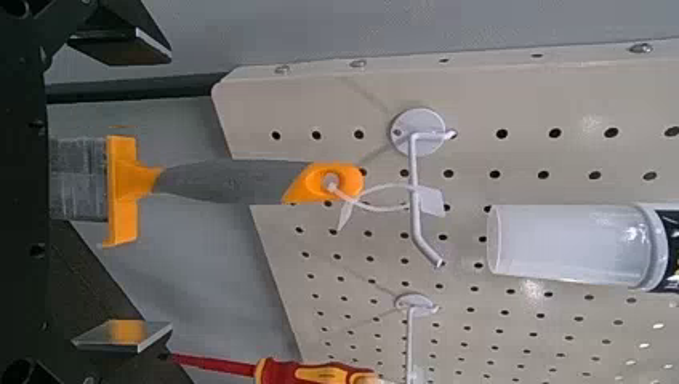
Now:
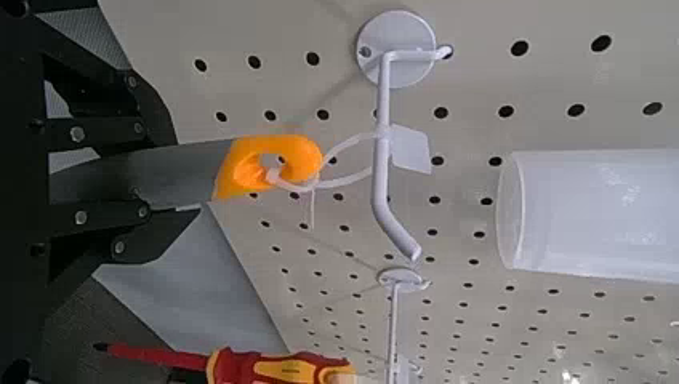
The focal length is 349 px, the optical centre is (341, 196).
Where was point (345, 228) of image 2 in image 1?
[370, 258]
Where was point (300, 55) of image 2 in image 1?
[350, 132]
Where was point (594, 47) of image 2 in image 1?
[551, 135]
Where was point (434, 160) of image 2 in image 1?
[444, 207]
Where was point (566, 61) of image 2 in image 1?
[533, 143]
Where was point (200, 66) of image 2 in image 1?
[276, 136]
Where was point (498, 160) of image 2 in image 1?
[489, 208]
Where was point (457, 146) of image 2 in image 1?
[459, 197]
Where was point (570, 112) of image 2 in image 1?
[539, 176]
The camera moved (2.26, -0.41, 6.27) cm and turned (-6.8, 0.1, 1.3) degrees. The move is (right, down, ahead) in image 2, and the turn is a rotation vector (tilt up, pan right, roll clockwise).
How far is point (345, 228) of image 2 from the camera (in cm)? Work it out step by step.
Match in image 1: (370, 258)
Lens distortion: small
Without the rotation = (370, 258) rotated by (6.8, -0.1, -1.3) degrees = (370, 215)
Parallax in x = 370 - 345 = 25 px
Pixels from centre = 370 - 341 = 29 px
Depth = (focal length * move right - pixels from centre * move ahead) / parallax = (349 * 2.26 - 29 * 6.27) / 25 = (788.74 - 181.83) / 25 = 606.91 / 25 = 24.3 cm
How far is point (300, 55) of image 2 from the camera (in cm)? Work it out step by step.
Match in image 1: (350, 132)
Lens distortion: small
Without the rotation = (350, 132) rotated by (6.8, -0.1, -1.3) degrees = (348, 88)
Parallax in x = 348 - 300 = 48 px
Pixels from centre = 348 - 341 = 7 px
Depth = (focal length * move right - pixels from centre * move ahead) / parallax = (349 * 2.26 - 7 * 6.27) / 48 = (788.74 - 43.89) / 48 = 744.85 / 48 = 15.5 cm
